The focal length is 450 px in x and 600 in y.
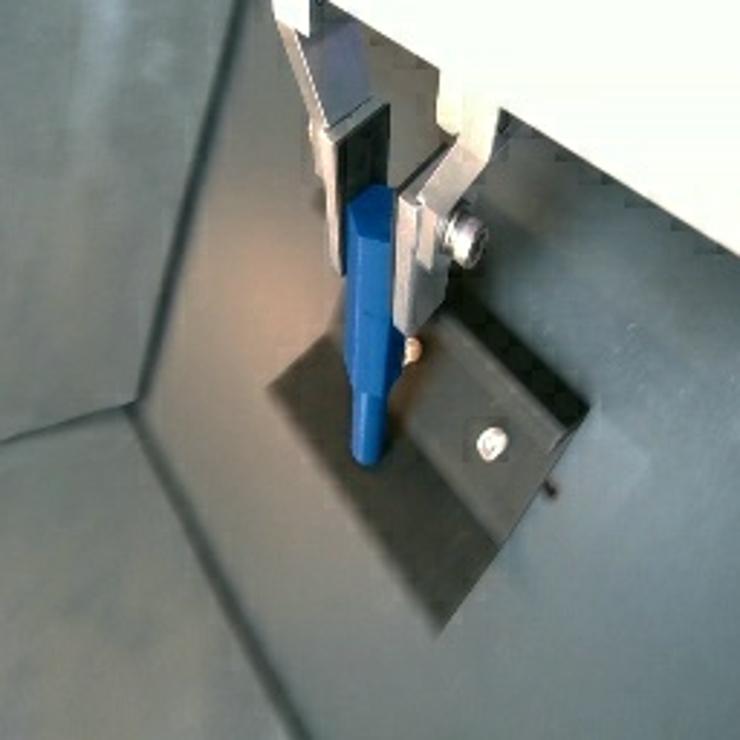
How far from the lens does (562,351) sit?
7.17 inches

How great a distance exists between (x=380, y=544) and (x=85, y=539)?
27.1cm

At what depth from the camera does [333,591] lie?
0.264 metres

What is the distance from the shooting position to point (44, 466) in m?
0.373

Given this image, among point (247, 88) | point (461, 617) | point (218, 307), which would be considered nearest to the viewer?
point (461, 617)

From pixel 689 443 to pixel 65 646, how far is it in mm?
383

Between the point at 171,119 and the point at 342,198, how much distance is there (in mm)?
220

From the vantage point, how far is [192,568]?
330 millimetres

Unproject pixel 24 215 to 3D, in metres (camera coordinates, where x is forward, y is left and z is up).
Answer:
(0.318, 0.240, 0.082)

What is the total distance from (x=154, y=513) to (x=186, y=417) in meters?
0.063

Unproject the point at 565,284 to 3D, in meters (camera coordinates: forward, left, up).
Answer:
(0.180, -0.081, 0.026)

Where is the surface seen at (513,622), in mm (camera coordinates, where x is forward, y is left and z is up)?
(201, -68, -85)

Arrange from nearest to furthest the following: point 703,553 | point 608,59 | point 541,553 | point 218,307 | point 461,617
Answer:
point 608,59, point 703,553, point 541,553, point 461,617, point 218,307

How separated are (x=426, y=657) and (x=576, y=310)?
0.483 ft

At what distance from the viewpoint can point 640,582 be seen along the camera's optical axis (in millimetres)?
170

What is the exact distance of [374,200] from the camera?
14.1 centimetres

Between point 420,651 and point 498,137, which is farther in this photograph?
point 420,651

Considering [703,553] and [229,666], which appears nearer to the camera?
[703,553]

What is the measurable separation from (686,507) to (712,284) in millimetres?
59

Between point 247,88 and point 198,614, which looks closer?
point 247,88

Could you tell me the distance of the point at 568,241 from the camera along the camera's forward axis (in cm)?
17.8

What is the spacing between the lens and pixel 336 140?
12.4 centimetres

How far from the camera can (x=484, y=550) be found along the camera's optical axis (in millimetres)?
194
